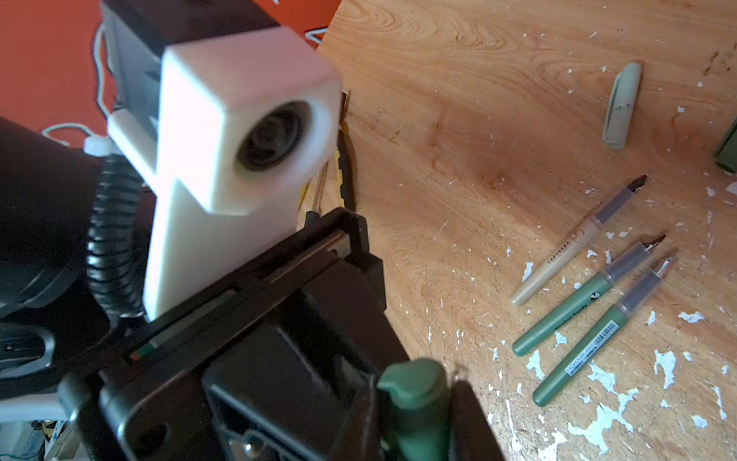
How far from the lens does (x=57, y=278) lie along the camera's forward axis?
0.159 m

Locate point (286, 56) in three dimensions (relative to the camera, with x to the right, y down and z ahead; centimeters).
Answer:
(-1.8, -3.6, 8.6)

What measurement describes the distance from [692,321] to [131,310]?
0.272 m

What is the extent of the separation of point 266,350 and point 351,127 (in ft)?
1.356

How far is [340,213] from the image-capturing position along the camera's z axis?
6.56 inches

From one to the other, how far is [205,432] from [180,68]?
0.098m

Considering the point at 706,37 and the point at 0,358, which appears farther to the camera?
the point at 706,37

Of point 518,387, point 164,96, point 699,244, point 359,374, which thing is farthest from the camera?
point 518,387

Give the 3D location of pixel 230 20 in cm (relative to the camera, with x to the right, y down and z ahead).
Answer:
(-3.0, -4.4, 8.8)

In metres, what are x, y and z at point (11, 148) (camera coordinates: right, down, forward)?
(-0.119, -0.027, 0.148)

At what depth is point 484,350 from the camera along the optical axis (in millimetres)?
311

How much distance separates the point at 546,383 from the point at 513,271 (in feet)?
0.249

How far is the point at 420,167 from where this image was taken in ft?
1.317

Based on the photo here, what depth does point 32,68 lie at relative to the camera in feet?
1.706

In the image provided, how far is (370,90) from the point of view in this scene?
0.492 m

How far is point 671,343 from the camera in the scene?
0.223 meters

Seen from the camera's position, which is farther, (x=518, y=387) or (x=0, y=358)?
(x=518, y=387)

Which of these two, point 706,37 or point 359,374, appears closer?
point 359,374

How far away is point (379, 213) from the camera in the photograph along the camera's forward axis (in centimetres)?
43.2

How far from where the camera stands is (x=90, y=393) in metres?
0.117

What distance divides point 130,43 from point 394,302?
329 millimetres

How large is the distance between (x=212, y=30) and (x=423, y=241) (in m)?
0.310

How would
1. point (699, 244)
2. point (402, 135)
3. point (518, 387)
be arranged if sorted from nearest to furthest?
point (699, 244)
point (518, 387)
point (402, 135)
